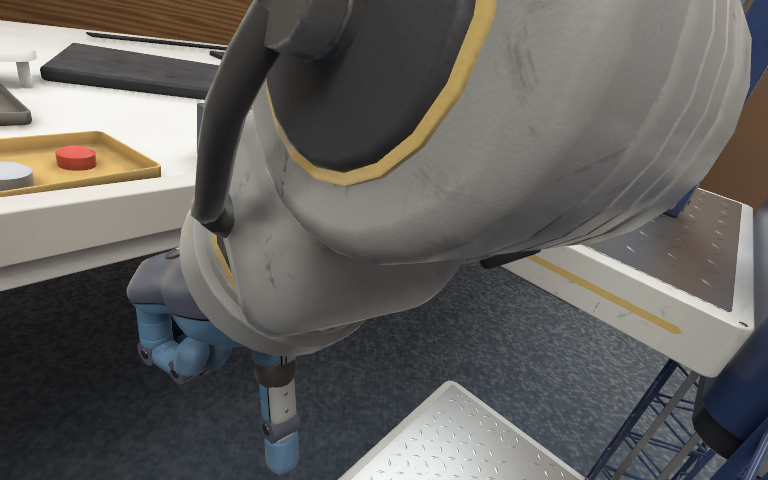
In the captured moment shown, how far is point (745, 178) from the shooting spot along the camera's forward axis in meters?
2.224

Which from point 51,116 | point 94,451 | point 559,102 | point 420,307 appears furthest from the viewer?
point 420,307

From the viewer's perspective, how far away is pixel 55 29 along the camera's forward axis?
112.3 centimetres

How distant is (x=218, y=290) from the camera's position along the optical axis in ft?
0.369

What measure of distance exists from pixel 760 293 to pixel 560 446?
108.5cm

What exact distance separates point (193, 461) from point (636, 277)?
1.031 meters

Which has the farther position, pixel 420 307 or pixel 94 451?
pixel 420 307

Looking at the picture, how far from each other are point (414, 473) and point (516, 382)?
0.681 metres

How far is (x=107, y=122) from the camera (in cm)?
61.2

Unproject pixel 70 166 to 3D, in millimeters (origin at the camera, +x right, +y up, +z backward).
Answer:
(-336, 79, -454)

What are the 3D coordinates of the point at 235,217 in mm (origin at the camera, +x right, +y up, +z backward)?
(-34, 5, -96)

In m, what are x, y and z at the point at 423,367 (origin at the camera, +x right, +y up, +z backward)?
(0.130, -0.421, -1.397)

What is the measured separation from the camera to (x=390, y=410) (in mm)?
1216

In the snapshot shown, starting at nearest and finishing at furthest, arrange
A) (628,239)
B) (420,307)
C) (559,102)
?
(559,102) < (628,239) < (420,307)

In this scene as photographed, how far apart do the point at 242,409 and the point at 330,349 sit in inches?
13.41

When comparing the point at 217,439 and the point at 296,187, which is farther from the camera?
the point at 217,439

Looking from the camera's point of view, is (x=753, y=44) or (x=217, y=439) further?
(x=217, y=439)

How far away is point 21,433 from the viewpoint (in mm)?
946

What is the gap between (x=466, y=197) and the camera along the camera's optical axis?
46mm

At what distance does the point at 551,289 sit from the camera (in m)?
0.347

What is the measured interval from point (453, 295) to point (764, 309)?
1.529 meters

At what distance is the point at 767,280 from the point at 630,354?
5.264ft

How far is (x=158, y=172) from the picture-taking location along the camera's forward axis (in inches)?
18.46
